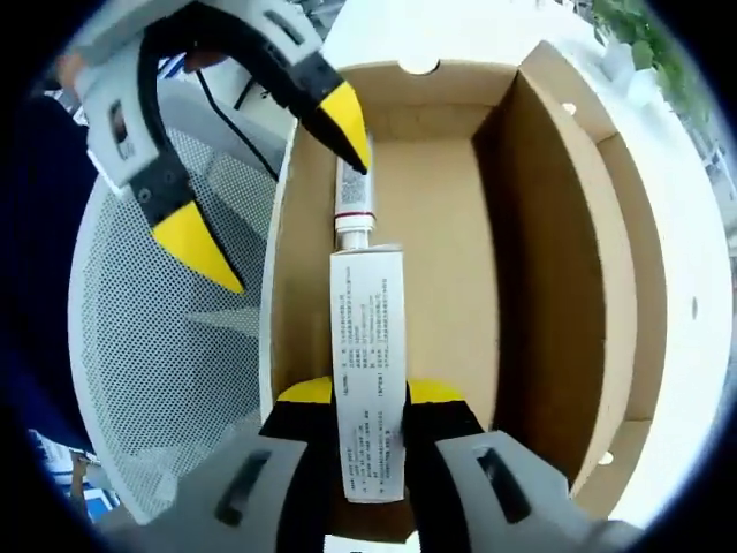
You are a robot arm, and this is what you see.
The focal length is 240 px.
- How much farther into the scene does the tube located at (350, 195) lie than the box located at (554, 266)? Tell me briefly.
- About 5.4 cm.
- How far would I have to move to get from the box located at (554, 266) to the tube located at (350, 195) in a straight line? Tell me briefly.
- Around 14.5 cm, point to point.
- Any idea how far the surface at (281, 206) is from the carton located at (369, 381)? Answer in a sentence.
- The distance is about 8.7 cm.
- Between the surface at (354, 392) and the surface at (539, 292), which is further from where the shot was taken? Answer in a sentence.
- The surface at (539, 292) is deeper.
- Camera-to-carton located at (369, 381) range? Answer in a sentence.
- It's 8.7 cm away.
- Which is further off, the surface at (281, 206) or the surface at (412, 286)? Tell me briefly.
- The surface at (412, 286).
- distance camera the surface at (333, 196)
Answer in a sentence.
- It's about 17.4 cm away.
- What's the depth to the surface at (342, 442)? Tell me briefly.
- Approximately 8.4 cm.
